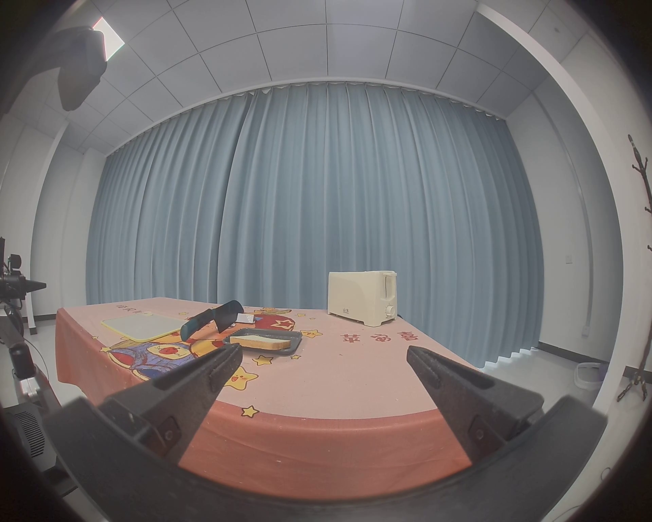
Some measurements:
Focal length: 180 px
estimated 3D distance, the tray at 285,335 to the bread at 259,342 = 108 mm
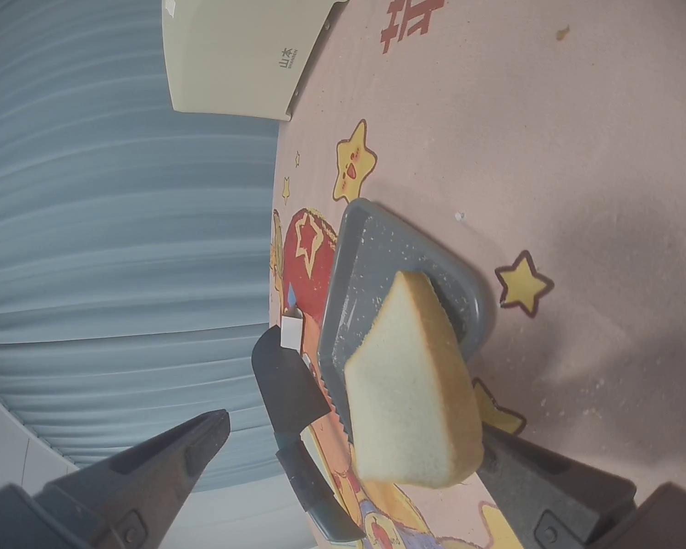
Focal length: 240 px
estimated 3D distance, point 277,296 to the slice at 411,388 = 391 mm
